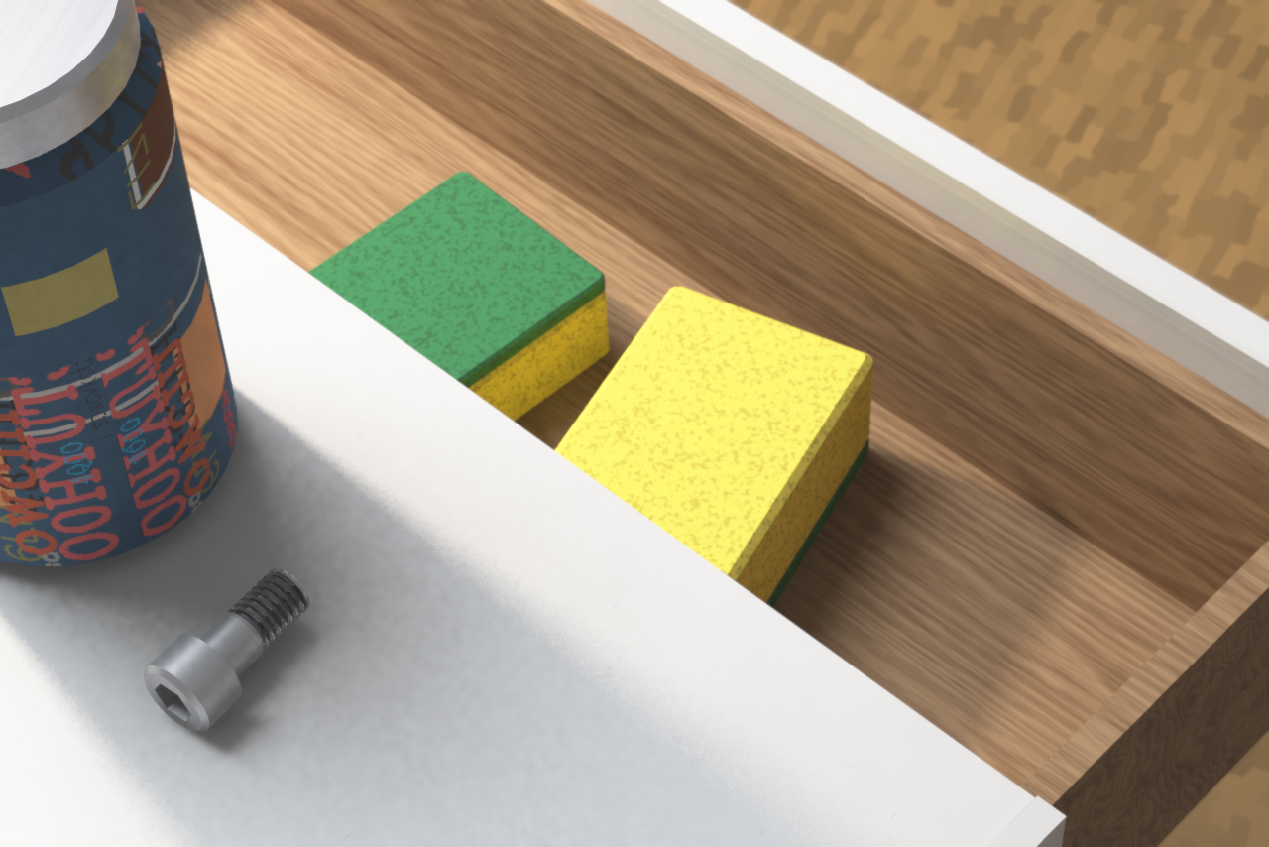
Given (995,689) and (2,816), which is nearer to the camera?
(2,816)

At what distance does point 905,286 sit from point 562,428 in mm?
108

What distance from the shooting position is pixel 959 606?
2.439 feet

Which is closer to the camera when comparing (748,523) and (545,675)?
(545,675)

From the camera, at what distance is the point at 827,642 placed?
73.7 cm

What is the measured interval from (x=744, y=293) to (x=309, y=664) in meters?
0.238

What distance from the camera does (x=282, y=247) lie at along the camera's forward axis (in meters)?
0.838

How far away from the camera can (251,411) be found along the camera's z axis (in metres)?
0.660

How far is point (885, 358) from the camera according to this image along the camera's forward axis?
0.775m

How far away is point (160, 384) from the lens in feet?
1.968

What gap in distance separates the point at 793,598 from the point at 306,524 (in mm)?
161

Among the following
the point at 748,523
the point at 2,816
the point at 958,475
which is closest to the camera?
the point at 2,816

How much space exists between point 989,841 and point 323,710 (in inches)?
5.67

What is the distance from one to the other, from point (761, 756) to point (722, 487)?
13.9 cm

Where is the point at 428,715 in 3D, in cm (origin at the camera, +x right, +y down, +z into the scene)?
(-4.4, 6.2, 60.2)

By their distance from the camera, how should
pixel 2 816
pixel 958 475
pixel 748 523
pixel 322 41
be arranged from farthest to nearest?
1. pixel 322 41
2. pixel 958 475
3. pixel 748 523
4. pixel 2 816

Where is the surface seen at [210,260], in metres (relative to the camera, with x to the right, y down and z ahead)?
(-0.104, -0.040, 0.693)

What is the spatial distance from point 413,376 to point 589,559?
0.070m

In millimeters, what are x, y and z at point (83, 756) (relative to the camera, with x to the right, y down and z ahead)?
(-117, 71, 599)

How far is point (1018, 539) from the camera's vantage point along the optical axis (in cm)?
75.7

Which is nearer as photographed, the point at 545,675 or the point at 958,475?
the point at 545,675

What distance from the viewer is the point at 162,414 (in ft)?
1.987

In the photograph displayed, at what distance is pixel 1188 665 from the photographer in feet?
2.090
